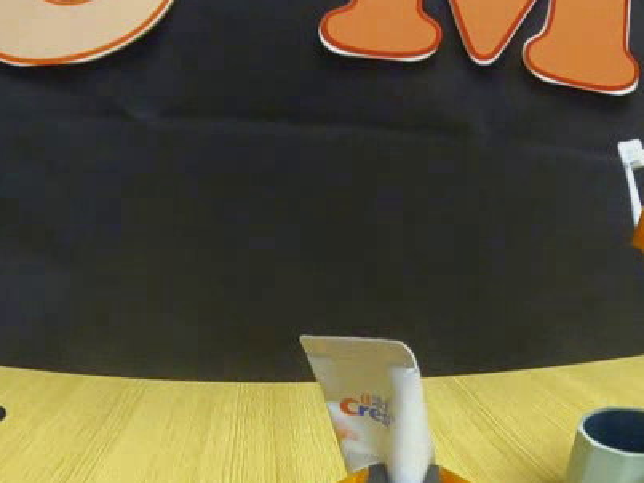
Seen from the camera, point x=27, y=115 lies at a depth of forty-seven centimetres.
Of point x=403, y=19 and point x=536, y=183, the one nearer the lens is point x=403, y=19.
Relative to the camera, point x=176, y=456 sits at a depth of forty-three centimetres.
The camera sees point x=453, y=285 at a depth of fifty-seven centimetres.
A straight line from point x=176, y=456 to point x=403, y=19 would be fifty-three centimetres long.
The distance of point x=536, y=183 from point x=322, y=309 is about twenty-nine centimetres.
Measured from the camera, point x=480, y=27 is forty-seven centimetres away.
